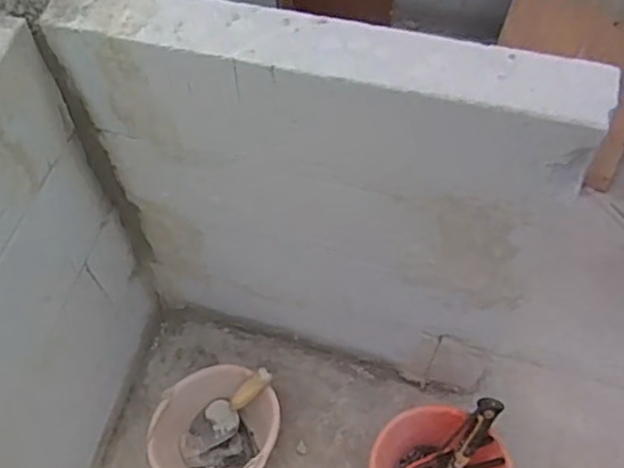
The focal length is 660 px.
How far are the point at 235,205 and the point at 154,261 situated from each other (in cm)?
31.8

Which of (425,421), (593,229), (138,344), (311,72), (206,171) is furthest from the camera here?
(593,229)

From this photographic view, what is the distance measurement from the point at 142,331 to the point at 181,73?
28.38 inches

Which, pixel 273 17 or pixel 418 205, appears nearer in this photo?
pixel 273 17

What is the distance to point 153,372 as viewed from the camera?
1469 mm

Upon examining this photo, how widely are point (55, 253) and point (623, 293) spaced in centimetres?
123.8

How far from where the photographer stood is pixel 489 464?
122.3 centimetres

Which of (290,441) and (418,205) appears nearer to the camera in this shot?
(418,205)

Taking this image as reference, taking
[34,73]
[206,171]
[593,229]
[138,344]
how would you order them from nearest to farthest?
[34,73] < [206,171] < [138,344] < [593,229]

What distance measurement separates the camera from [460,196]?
90.7 cm

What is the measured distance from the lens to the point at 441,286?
42.95 inches

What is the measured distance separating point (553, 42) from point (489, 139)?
122.7 centimetres

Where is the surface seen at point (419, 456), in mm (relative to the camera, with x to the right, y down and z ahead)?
(215, 448, 1314)

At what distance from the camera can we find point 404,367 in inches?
54.28

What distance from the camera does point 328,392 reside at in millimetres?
1430

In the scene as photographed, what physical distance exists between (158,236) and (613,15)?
133.0 centimetres

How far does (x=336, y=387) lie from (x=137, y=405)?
0.443 meters

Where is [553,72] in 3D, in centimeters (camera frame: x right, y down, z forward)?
(27.8, -18.5, 78.1)

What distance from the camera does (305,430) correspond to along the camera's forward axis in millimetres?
1384

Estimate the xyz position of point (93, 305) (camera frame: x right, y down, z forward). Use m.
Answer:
(-0.398, 0.132, 1.179)

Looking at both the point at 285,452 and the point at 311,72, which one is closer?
the point at 311,72

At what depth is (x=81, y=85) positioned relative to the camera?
3.062 feet

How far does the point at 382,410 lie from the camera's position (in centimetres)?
140.4
